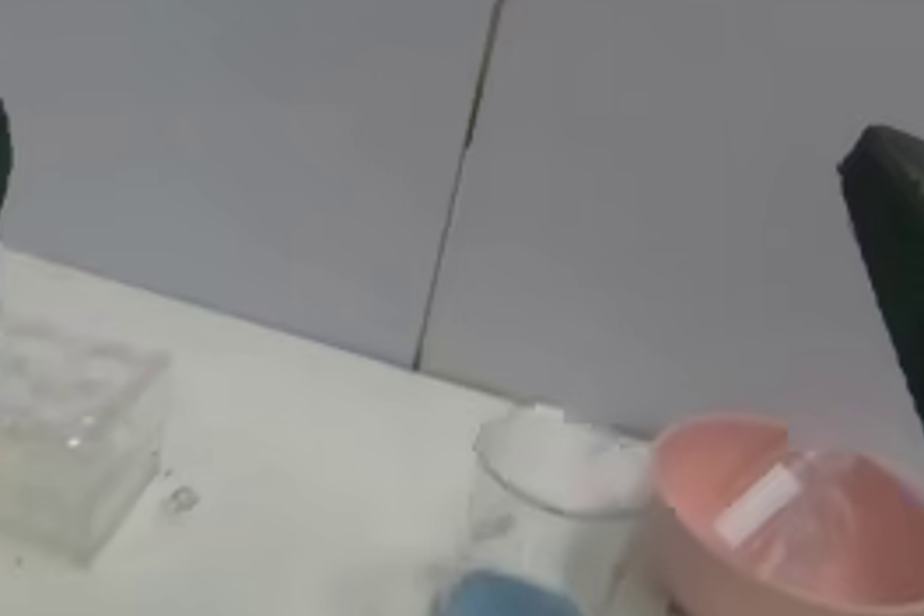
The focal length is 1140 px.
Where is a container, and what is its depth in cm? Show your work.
Position in the image: (561, 481)
Opposite edges: (467, 534), (619, 573)
Apparent span = √((619 − 467)² + (573 − 534)²) = 157 px
True span ≈ 7.0 cm
Distance = focal length × true span ÷ apparent span = 1140 × 7.0 ÷ 157 = 50.8 cm
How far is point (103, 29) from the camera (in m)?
0.73
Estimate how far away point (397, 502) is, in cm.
61.7
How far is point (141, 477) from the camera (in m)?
0.59
